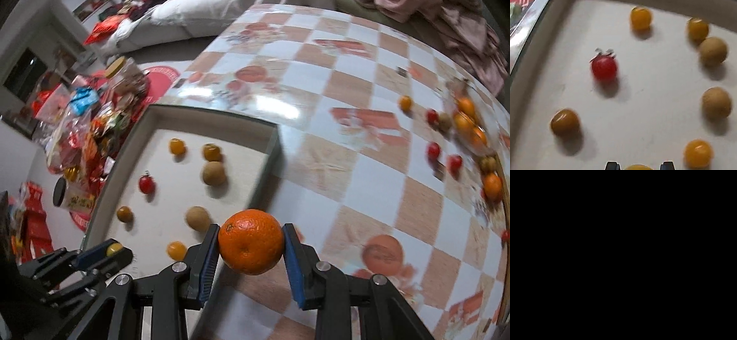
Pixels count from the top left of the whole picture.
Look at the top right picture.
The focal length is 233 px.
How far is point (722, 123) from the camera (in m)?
0.190
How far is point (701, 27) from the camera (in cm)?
20.0
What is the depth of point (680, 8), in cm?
22.9
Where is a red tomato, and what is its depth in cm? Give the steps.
Location: (604, 67)
Edge pixels: (591, 67), (617, 65)
Span in pixels = √((617 - 591)² + (67 - 65)²) = 26 px
Real span ≈ 2.0 cm
Distance = focal length · real span / span in pixels = 233 · 2.0 / 26 = 17.9 cm
